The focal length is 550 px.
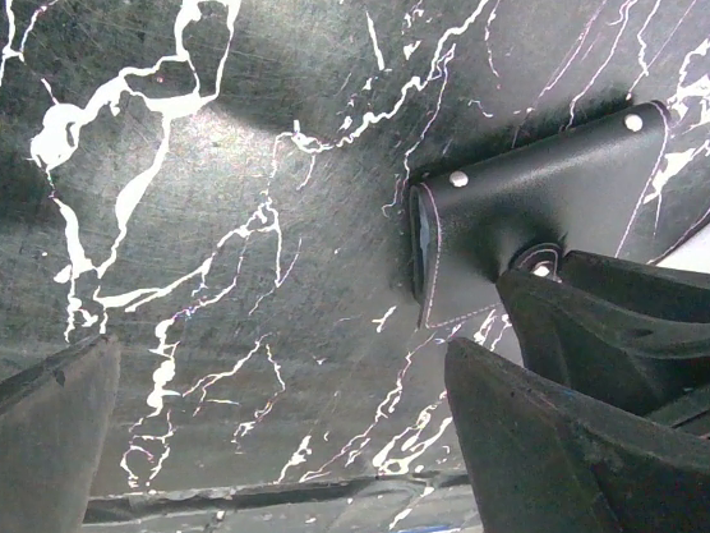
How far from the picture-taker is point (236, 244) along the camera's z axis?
19.6 cm

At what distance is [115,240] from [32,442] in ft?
0.299

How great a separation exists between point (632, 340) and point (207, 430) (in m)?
0.184

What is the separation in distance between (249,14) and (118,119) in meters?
0.046

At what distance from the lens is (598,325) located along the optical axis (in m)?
0.183

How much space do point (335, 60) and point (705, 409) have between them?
0.435ft

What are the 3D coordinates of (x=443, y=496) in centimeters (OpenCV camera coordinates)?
(6.9, 18.2, 44.1)

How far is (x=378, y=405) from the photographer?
307mm

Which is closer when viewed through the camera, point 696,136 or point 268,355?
point 268,355

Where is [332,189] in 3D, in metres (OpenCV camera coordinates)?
(-0.008, -0.027, 0.199)

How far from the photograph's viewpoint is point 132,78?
0.145 metres

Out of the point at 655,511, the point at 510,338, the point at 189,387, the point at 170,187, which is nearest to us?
the point at 655,511

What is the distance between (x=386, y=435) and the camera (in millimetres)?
333

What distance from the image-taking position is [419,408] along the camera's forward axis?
32.8 cm

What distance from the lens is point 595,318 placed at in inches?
7.36

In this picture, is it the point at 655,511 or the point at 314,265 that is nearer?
the point at 655,511

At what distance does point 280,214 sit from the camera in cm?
19.6

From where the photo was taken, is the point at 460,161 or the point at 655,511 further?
the point at 460,161

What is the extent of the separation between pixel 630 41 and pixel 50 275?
0.221 m

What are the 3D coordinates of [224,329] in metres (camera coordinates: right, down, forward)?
(-0.053, 0.025, 0.220)

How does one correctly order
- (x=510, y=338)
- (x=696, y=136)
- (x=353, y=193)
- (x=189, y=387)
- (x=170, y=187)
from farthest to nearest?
(x=510, y=338) > (x=696, y=136) > (x=189, y=387) > (x=353, y=193) > (x=170, y=187)

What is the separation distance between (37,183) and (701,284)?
214mm

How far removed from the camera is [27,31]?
0.417ft
